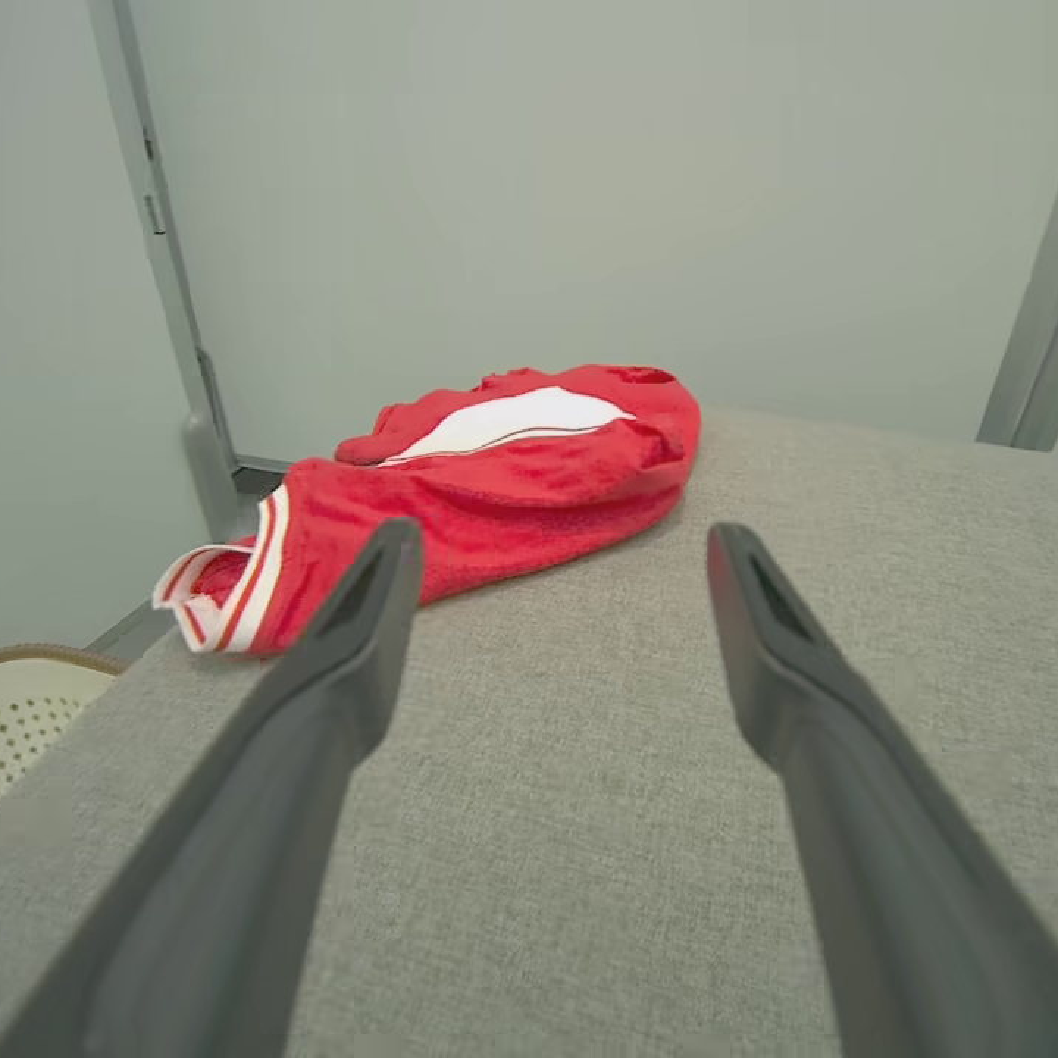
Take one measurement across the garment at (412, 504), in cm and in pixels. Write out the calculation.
Physical span ≈ 30.7 cm
Endpoints: (156, 586), (698, 413)
Span in pixels = sqrt((698 - 156)^2 + (586 - 413)^2) = 569 px
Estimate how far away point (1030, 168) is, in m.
0.619
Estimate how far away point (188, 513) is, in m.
0.789
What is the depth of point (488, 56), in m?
0.696
